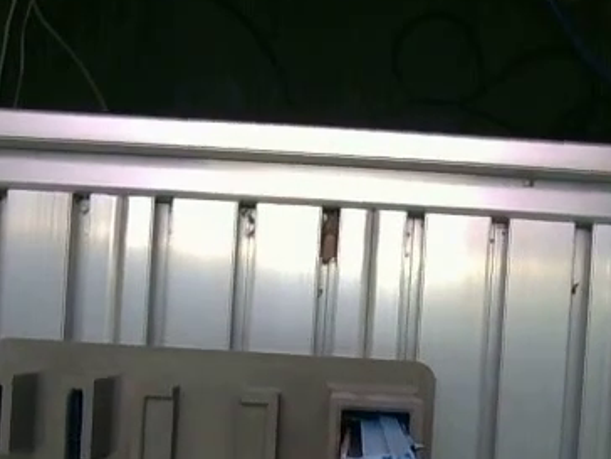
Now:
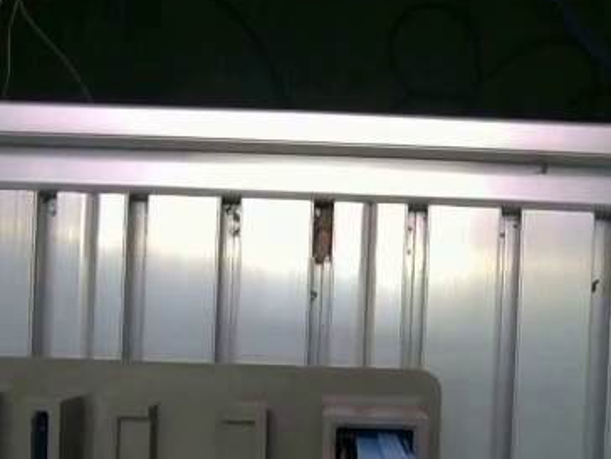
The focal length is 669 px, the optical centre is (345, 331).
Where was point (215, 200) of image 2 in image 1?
[233, 205]
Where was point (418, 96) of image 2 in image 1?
[421, 103]
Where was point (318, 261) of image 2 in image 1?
[324, 261]
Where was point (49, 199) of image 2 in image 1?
[82, 199]
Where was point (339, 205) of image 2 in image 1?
[345, 212]
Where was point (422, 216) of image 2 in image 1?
[419, 222]
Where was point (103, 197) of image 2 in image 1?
[131, 199]
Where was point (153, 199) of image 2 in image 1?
[177, 202]
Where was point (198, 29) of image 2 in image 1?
[209, 32]
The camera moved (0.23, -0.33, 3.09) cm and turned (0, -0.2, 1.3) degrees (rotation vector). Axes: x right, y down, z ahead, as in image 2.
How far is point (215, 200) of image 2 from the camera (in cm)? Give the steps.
In image 1: (233, 205)
Lens distortion: small
With the camera's turn undone = (233, 205) rotated by (0, 0.2, -1.3) degrees = (233, 208)
Shift in x = 233 − 215 = 18 px
Pixels from centre = 233 − 345 = -112 px
Depth = (focal length × move right − pixels from centre × move ahead) ÷ shift = (669 × 0.23 − (-112) × 3.09) ÷ 18 = (153.87 − (-346.08)) ÷ 18 = 499.95 ÷ 18 = 27.8 cm
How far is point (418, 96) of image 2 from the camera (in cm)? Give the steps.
In image 1: (421, 103)
Lens distortion: small
With the camera's turn undone = (421, 103) rotated by (0, 0.2, -1.3) degrees = (418, 101)
Shift in y = 101 − 96 = 5 px, too small to triangulate
Depth by eye ≈ 110.9 cm
